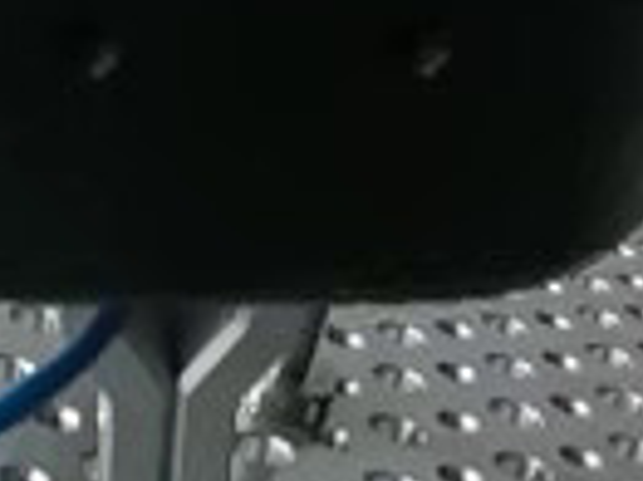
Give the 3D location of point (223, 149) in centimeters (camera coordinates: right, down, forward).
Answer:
(-0.6, -0.5, 8.9)

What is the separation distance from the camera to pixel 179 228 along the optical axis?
3.62 inches

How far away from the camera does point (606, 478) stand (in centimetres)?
24.6

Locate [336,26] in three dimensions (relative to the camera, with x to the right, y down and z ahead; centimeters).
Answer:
(0.1, -1.2, 8.6)

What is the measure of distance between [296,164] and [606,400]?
0.20 meters

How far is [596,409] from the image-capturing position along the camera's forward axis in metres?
0.27

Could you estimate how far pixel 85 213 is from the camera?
0.09 metres

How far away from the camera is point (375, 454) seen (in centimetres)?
22.9

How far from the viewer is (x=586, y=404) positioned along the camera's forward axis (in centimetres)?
27.2

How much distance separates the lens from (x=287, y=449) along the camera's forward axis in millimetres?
222

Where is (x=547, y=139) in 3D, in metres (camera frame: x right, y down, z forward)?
(0.013, -0.006, 0.093)

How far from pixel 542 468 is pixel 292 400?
41 millimetres

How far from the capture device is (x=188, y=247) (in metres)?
0.09

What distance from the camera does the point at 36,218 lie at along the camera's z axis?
0.09 metres
